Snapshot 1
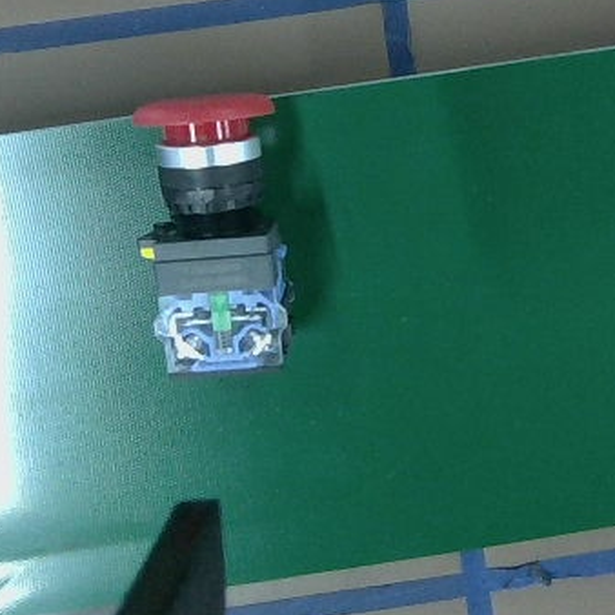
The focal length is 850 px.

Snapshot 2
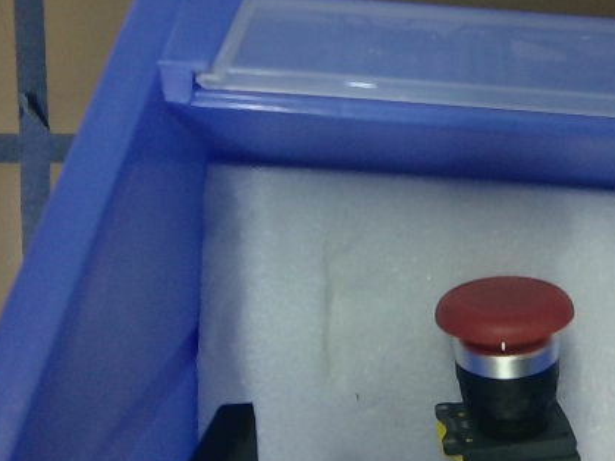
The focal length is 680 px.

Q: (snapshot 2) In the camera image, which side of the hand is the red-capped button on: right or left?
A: right
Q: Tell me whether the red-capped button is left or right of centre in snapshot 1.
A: left
